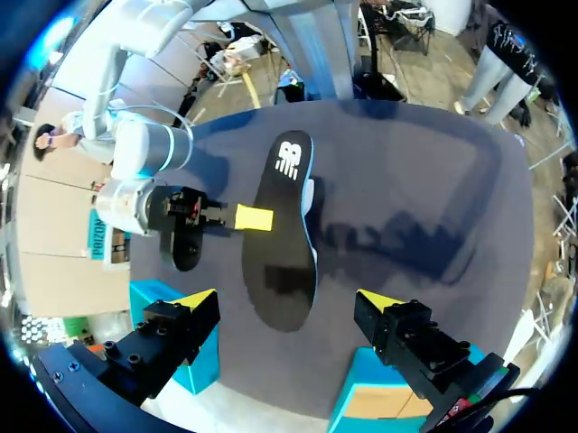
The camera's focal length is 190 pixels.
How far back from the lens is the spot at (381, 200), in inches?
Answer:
15.3in.
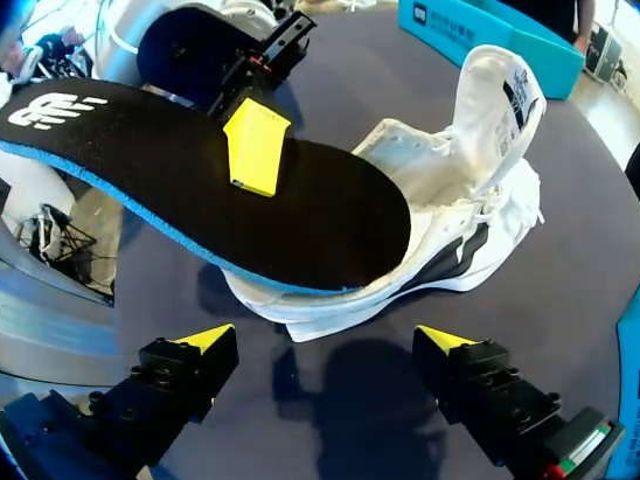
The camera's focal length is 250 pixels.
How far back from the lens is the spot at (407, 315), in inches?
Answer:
7.6in.
